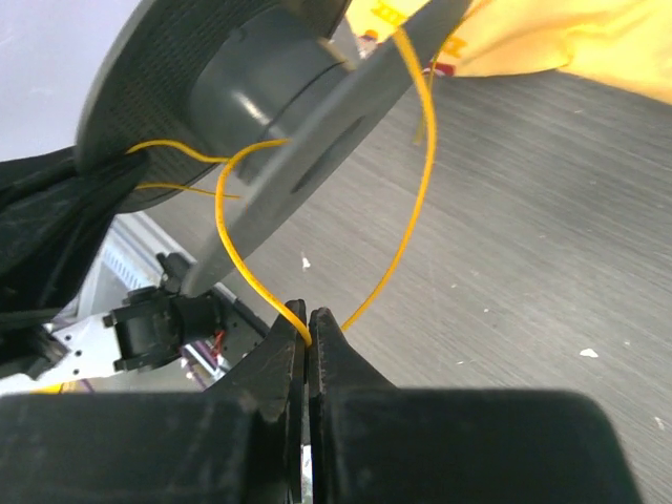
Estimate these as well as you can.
pixel <98, 277> camera depth:
29.5 in
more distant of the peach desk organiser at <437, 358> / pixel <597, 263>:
No peach desk organiser in view
pixel <259, 326> compared to pixel <53, 338>, nearer:
Pixel <53, 338>
